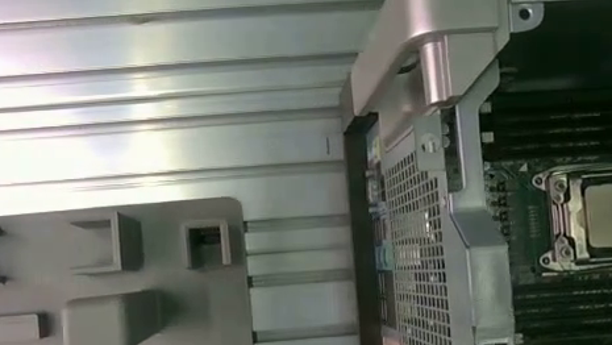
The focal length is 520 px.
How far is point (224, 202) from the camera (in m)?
0.373
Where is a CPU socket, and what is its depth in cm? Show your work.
Pixel: (610, 208)
Endpoints: (602, 163), (611, 268)
Span in pixels = √((611 - 602)² + (268 - 163)²) = 105 px
Actual span ≈ 7.3 cm
Depth = focal length · actual span / span in pixels = 520 · 7.3 / 105 = 36.2 cm
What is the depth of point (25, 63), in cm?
37.9
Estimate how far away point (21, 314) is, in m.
0.356
